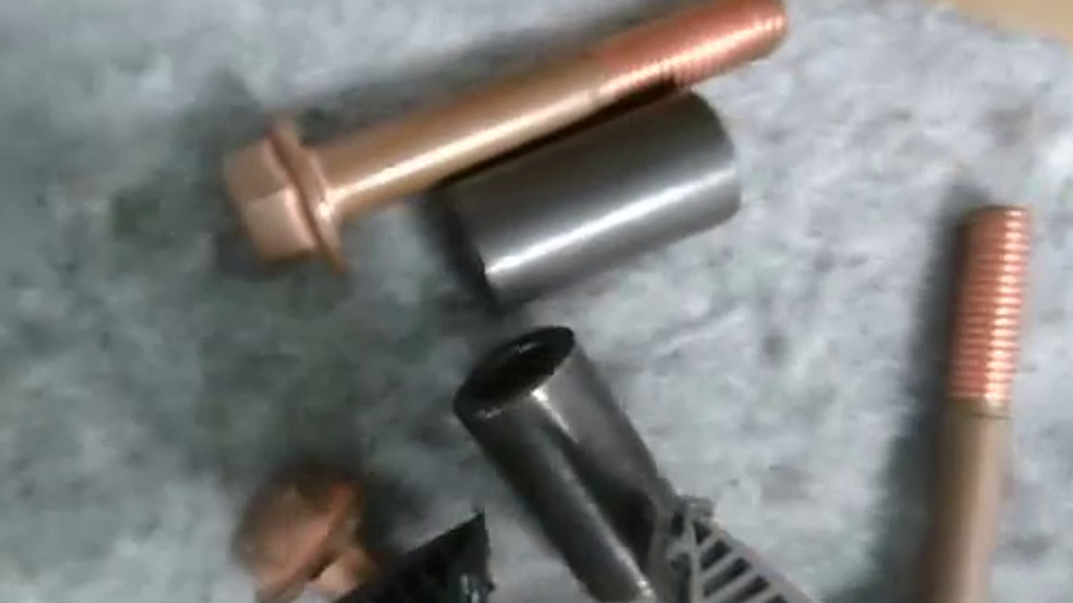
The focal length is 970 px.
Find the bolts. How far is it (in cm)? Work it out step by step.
Position in the image: (496, 119)
Opposite edges: (238, 210), (773, 46)
Apparent span = √((773 - 238)² + (210 - 46)²) = 560 px
Physical span ≈ 7.0 cm
Distance = focal length · physical span / apparent span = 970 · 7.0 / 560 = 12.1 cm
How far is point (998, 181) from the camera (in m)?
0.138
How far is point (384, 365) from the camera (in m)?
0.126
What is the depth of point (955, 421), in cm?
13.9
